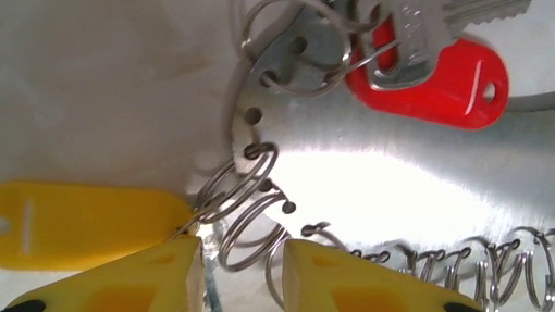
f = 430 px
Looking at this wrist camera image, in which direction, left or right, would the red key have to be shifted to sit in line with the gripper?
Left

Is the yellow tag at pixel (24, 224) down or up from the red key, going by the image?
Down

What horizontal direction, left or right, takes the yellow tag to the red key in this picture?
Right

